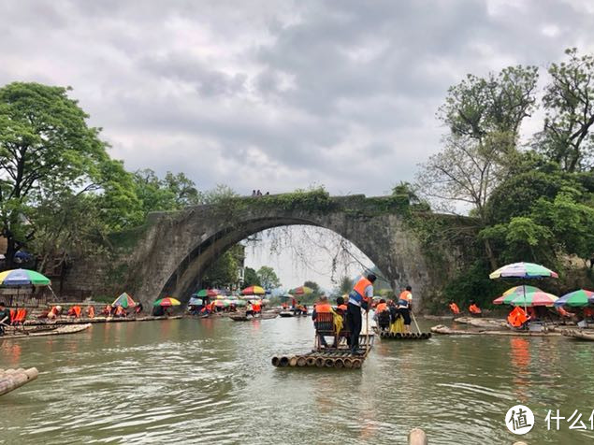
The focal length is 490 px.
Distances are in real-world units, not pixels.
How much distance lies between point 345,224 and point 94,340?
13.2 metres

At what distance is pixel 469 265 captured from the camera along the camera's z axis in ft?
71.1

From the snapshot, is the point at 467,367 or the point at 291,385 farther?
the point at 467,367

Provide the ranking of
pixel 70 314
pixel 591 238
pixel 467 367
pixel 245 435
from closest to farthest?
pixel 245 435 < pixel 467 367 < pixel 591 238 < pixel 70 314

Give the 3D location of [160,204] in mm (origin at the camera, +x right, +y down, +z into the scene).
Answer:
(-11313, -1509, 40937)

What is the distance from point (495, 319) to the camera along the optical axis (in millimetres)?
18518

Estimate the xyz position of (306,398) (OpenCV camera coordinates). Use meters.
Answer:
(0.11, 2.03, 5.62)

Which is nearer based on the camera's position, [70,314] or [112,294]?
[70,314]

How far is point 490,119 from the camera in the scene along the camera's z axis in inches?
1048

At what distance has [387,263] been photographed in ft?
74.2

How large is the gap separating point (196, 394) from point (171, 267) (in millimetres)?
21915

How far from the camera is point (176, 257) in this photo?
89.3 feet

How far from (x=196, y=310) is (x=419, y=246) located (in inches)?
559

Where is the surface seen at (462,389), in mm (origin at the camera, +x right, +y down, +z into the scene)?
(2083, 2101, 6077)

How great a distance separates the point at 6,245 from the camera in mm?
33491

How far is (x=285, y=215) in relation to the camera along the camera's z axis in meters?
25.0

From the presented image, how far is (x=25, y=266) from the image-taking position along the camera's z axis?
29.3 meters

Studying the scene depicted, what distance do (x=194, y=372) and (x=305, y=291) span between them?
30.4m

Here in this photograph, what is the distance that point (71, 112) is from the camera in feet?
85.1

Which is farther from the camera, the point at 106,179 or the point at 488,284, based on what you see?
the point at 106,179

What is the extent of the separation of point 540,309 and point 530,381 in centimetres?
1158

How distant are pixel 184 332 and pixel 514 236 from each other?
40.7ft

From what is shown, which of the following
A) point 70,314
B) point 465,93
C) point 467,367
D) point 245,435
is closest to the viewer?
point 245,435
